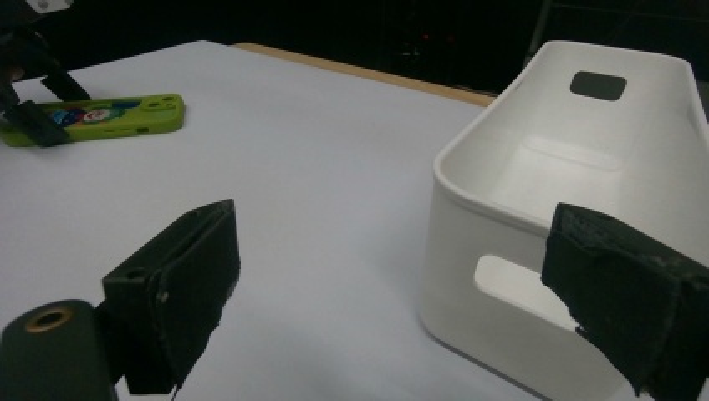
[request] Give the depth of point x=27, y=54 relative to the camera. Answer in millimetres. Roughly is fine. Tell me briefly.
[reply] 343 mm or so.
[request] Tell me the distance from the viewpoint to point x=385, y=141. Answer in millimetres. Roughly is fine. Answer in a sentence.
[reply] Point x=385, y=141 sits about 356 mm away.
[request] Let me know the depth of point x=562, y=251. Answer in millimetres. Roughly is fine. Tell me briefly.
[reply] Estimated at 83 mm.
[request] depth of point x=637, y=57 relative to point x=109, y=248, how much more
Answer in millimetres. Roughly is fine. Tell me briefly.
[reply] 54 mm, approximately.
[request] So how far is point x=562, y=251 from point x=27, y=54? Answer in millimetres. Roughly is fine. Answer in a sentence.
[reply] They're about 467 mm apart.
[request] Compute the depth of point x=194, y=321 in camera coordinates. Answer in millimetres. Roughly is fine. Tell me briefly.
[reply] 69 mm or so.
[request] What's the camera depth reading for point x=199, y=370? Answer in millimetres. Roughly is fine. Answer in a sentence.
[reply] Its depth is about 172 mm.
